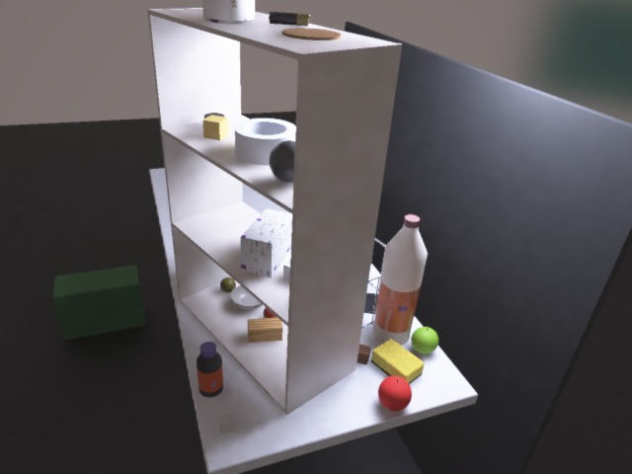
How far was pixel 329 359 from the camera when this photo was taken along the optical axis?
0.945 m

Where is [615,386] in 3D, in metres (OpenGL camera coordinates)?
(1.352, -0.675, -2.180)

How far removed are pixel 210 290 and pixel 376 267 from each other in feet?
2.710

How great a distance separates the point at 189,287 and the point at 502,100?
87.7 centimetres

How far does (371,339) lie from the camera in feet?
3.688

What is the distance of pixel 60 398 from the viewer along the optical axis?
1.945 meters

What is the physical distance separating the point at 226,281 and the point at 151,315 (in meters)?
1.366

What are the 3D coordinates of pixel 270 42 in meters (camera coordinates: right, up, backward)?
(-0.061, 0.259, -0.645)

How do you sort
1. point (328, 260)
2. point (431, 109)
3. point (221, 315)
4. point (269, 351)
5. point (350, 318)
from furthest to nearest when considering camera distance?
point (431, 109)
point (221, 315)
point (269, 351)
point (350, 318)
point (328, 260)

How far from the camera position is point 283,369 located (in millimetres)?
1016

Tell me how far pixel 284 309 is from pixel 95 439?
1.370 meters

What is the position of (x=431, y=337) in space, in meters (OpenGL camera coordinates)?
(0.254, -0.221, -1.065)

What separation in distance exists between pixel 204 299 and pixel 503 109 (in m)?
0.851

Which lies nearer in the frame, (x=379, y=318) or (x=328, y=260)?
(x=328, y=260)

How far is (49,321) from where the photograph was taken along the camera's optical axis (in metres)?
2.323

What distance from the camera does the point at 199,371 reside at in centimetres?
92.2

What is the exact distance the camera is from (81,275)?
87.99 inches

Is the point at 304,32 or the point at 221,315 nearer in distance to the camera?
the point at 304,32

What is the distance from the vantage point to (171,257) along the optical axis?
53.66 inches

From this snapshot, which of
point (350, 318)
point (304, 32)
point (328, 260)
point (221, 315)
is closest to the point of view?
point (304, 32)

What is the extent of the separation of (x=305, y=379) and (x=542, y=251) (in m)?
0.601

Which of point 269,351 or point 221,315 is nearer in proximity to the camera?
point 269,351

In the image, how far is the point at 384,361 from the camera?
3.360 ft
